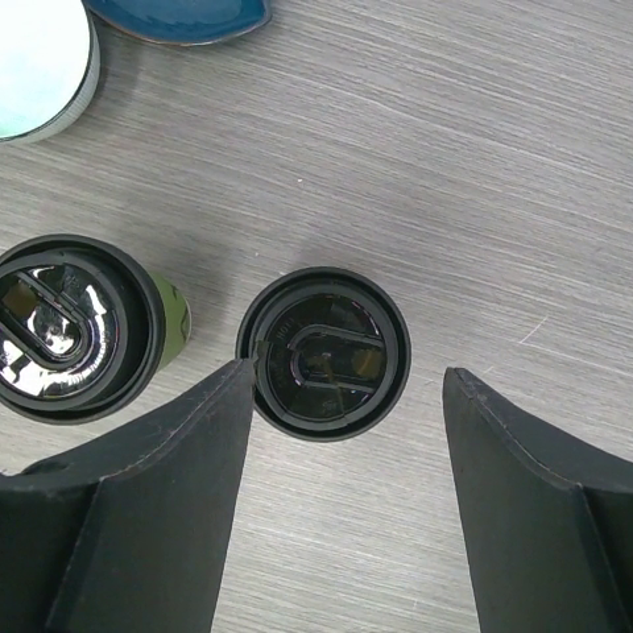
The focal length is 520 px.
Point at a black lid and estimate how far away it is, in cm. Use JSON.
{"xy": [325, 336], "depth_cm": 25.7}
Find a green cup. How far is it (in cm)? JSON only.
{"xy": [73, 326], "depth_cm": 23.0}
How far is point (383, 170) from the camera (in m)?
0.353
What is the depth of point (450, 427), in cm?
13.8
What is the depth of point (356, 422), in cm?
25.9
